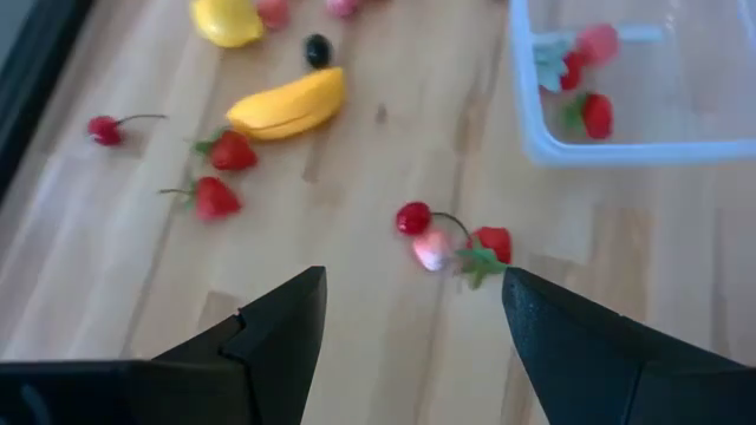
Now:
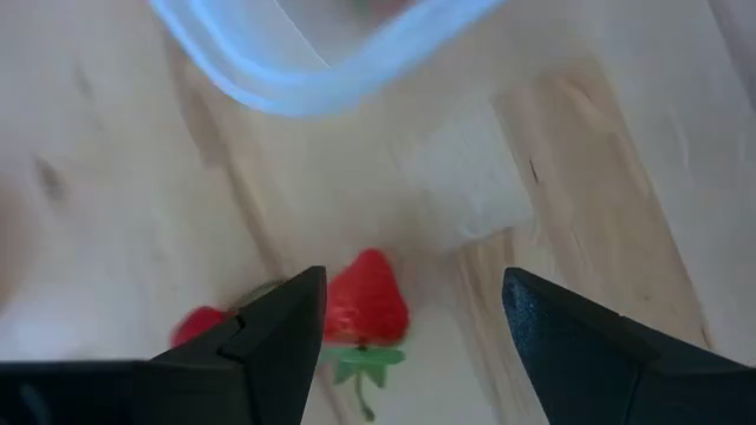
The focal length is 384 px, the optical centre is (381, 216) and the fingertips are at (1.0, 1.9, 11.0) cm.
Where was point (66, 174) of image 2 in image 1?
[390, 117]
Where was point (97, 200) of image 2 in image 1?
[396, 135]
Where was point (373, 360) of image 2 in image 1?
[486, 269]
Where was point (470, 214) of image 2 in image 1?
[555, 245]
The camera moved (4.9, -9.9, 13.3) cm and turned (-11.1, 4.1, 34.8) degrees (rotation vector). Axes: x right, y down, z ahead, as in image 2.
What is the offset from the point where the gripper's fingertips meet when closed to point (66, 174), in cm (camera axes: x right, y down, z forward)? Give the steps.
In image 1: (390, 117)
Lens distortion: small
Corrected for the turn = (390, 117) rotated by (11.1, -4.1, -34.8) degrees = (278, 59)
Parallax in x = 278 − 66 = 212 px
Pixels from centre = 278 − 381 = -103 px
Depth = (focal length × move right − pixels from centre × move ahead) ÷ parallax = (384 × 4.9 − (-103) × 13.3) ÷ 212 = (1881.6 − (-1369.9)) ÷ 212 = 3251.5 ÷ 212 = 15.3 cm
Right of the camera ≈ -12.7 cm
Down from the camera ≈ -1.7 cm
Offset = (right, down, depth) − fingertips = (-12.7, -1.7, 15.3) − (1.0, 1.9, 11.0) = (-13.7, -3.6, 4.3) cm
Would closing now pinch that exact spot? no
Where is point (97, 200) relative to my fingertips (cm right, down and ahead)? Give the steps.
In image 1: (396, 135)
Lens distortion: small
Corrected for the turn = (396, 135) rotated by (11.1, -4.1, -34.8) degrees = (295, 72)
Parallax in x = 295 − 97 = 198 px
Pixels from centre = 295 − 381 = -86 px
Depth = (focal length × move right − pixels from centre × move ahead) ÷ parallax = (384 × 4.9 − (-86) × 13.3) ÷ 198 = (1881.6 − (-1143.8)) ÷ 198 = 3025.4 ÷ 198 = 15.3 cm
Right of the camera ≈ -11.5 cm
Down from the camera ≈ -0.6 cm
Offset = (right, down, depth) − fingertips = (-11.5, -0.6, 15.3) − (1.0, 1.9, 11.0) = (-12.5, -2.5, 4.3) cm
Would closing now pinch that exact spot? no
